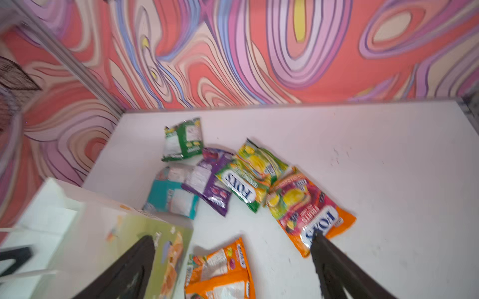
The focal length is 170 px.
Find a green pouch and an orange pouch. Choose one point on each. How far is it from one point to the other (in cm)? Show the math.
Green pouch: pixel (183, 139), depth ≈ 54.5 cm
Orange pouch: pixel (218, 273), depth ≈ 33.8 cm
Offset across the image ≈ 29.3 cm
Depth offset = 54.5 − 33.8 = 20.7 cm
Total distance = √(offset across the image² + depth offset²) = √(29.3² + 20.7²) = 35.9 cm
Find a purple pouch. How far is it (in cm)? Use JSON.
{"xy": [202, 183], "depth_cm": 43.9}
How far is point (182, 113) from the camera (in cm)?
66.5
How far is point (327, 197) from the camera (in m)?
0.379
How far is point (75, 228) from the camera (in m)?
0.191
